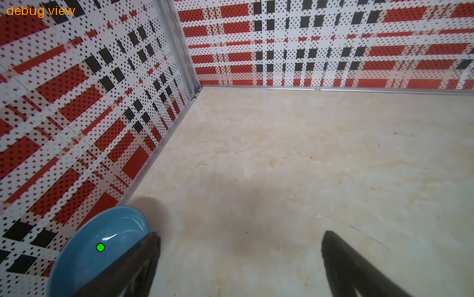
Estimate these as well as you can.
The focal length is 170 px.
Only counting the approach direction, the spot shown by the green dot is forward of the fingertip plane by 95 millimeters.
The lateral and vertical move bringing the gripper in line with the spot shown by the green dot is 199 millimeters left and 139 millimeters down.
